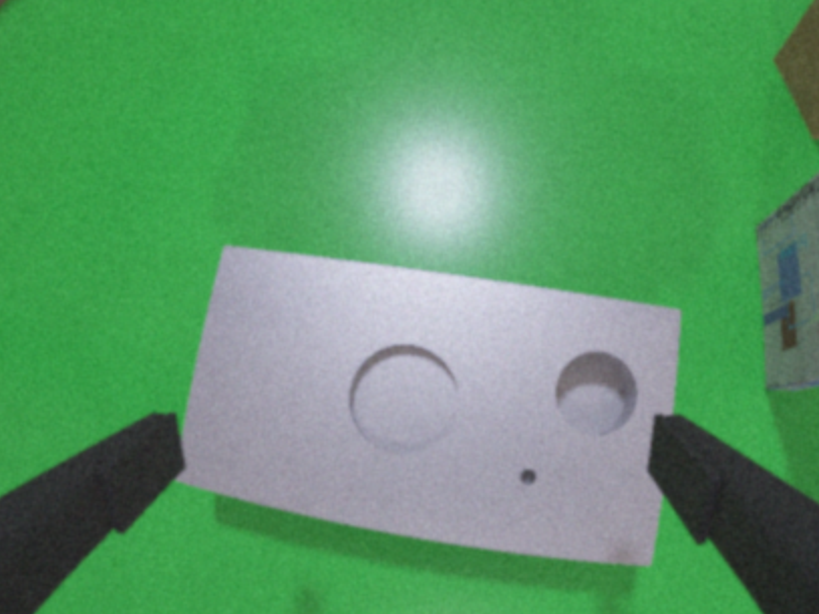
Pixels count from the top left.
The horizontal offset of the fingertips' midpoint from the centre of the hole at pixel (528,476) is 34 mm.
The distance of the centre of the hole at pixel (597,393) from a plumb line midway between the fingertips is 60 mm.
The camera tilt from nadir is 16 deg.
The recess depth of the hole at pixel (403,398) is 6 mm.
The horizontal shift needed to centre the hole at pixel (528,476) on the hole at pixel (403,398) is 51 mm.
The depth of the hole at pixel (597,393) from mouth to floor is 18 mm.
